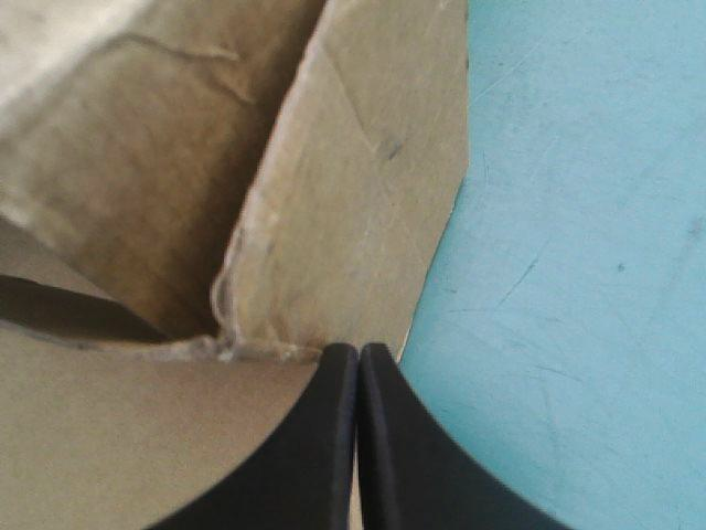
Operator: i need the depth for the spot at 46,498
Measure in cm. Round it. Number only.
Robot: 25
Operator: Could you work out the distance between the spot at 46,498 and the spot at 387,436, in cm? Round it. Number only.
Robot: 24
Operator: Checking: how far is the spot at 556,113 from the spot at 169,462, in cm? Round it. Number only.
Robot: 24
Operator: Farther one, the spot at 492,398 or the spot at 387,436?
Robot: spot at 492,398
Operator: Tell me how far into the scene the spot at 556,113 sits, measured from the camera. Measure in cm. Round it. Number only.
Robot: 26
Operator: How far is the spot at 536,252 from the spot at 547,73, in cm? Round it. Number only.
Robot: 9
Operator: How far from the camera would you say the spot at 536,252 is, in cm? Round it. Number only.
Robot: 25
